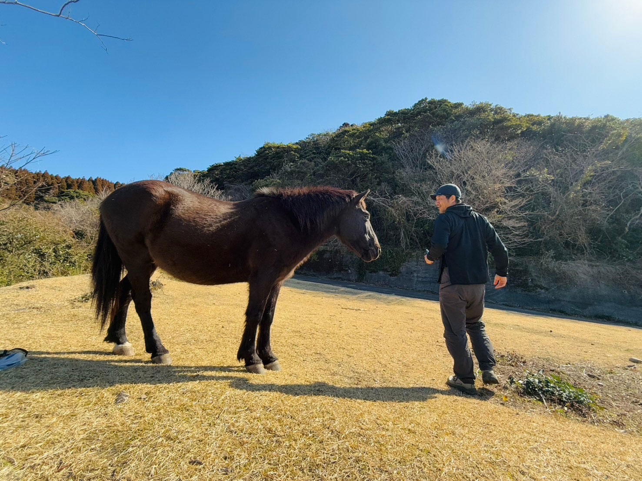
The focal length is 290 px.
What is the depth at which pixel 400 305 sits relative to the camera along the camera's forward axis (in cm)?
965

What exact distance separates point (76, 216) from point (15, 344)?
13429 mm

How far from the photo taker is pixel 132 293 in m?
3.20

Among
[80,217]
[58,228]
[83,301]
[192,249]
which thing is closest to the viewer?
[192,249]

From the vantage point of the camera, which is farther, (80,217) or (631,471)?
(80,217)

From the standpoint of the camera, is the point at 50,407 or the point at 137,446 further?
the point at 50,407

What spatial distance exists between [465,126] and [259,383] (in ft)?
78.4

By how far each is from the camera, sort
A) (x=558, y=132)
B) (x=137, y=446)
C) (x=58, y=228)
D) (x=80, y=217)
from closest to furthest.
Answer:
1. (x=137, y=446)
2. (x=58, y=228)
3. (x=80, y=217)
4. (x=558, y=132)

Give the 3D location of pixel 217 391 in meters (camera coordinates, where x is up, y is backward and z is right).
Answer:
(-1.11, -2.13, -0.76)

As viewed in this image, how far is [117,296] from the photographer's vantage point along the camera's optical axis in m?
3.41

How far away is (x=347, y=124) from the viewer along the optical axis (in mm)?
40781

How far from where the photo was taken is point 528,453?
174 centimetres

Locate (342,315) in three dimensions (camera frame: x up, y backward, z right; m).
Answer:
(-1.76, -6.78, 0.50)

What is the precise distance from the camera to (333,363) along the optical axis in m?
3.44

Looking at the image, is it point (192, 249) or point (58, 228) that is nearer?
point (192, 249)

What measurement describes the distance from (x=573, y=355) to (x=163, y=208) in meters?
6.48

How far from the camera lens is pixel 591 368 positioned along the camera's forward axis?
13.5 ft

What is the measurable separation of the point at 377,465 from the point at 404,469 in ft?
0.43

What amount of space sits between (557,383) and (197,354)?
399 centimetres

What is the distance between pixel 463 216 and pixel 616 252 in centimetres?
1842

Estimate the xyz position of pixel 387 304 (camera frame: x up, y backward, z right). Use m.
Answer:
(-2.15, -9.73, 2.25)

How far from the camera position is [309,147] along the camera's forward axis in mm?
32125

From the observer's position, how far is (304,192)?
3.53 m
